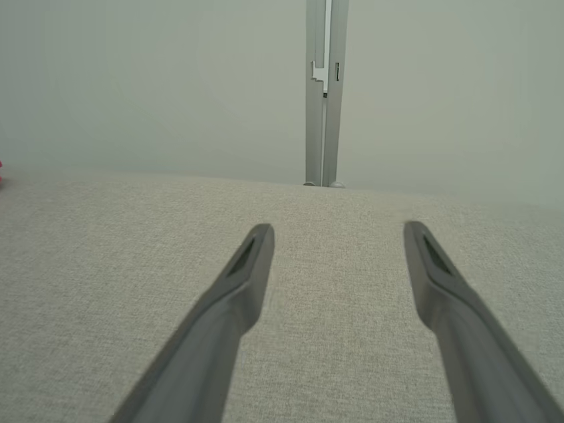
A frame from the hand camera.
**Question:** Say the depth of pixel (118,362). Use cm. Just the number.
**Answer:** 22.9

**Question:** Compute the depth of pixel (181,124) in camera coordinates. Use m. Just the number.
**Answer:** 0.787

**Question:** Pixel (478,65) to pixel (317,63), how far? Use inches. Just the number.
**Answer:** 12.5

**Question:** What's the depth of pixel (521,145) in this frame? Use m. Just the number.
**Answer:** 0.629

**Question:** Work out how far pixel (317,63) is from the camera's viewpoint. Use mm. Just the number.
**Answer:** 656

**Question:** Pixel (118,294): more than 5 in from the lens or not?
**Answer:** yes

